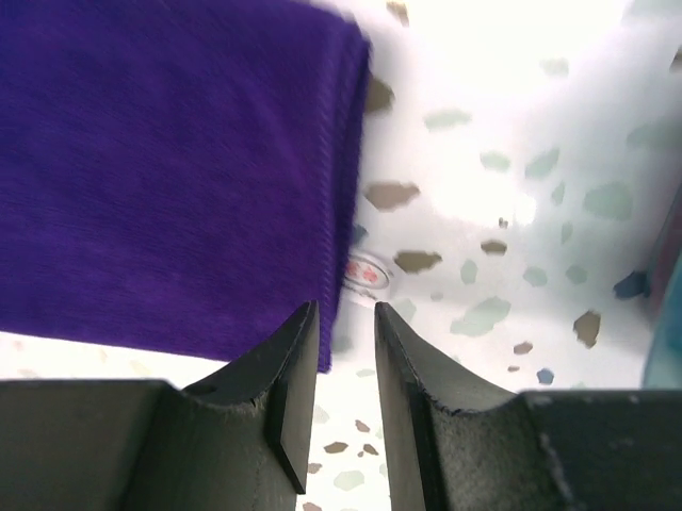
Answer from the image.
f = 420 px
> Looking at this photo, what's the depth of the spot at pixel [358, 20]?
Around 5.5 inches.
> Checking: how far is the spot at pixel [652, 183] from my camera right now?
Around 6.0 inches.
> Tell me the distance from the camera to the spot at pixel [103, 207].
Around 7.1 inches.
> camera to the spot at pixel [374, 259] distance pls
Around 7.0 inches.
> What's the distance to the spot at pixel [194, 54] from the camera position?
Around 5.7 inches.
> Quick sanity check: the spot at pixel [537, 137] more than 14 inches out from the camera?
No.
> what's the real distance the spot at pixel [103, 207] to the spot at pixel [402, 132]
Around 5.2 inches.
